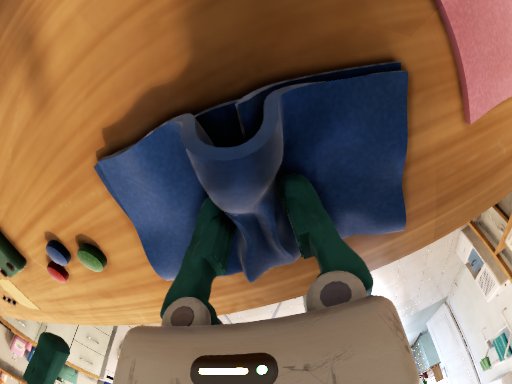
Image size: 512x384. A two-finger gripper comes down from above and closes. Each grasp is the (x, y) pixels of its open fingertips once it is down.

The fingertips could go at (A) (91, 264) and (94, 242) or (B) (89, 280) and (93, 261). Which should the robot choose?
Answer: A

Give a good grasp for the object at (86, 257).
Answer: [[92, 272], [98, 234]]

